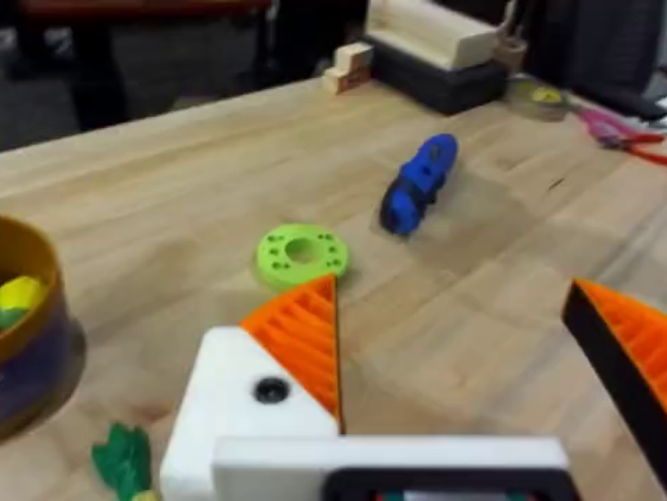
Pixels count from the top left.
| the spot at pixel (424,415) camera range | 38.9 cm |
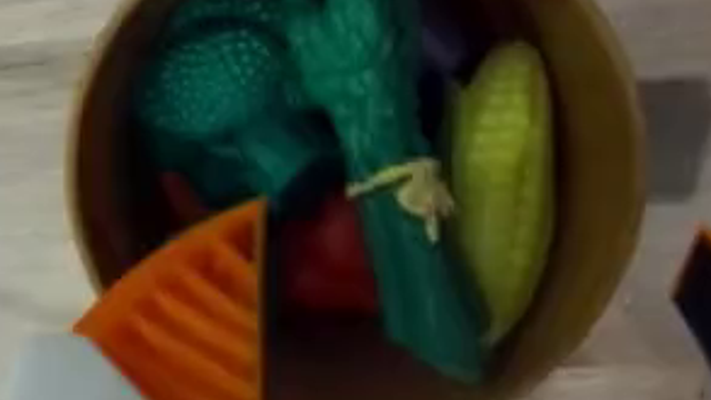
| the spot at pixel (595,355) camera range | 32.9 cm |
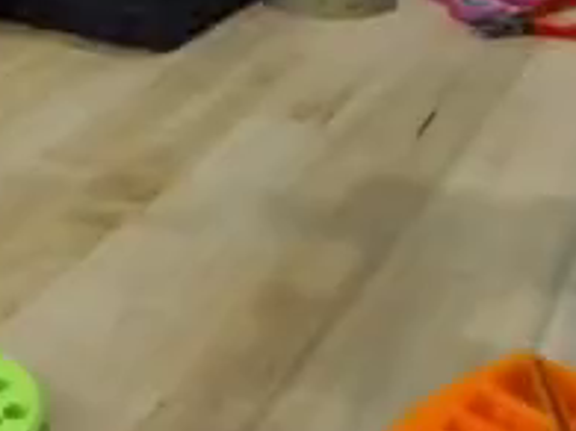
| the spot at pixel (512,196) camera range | 61.8 cm |
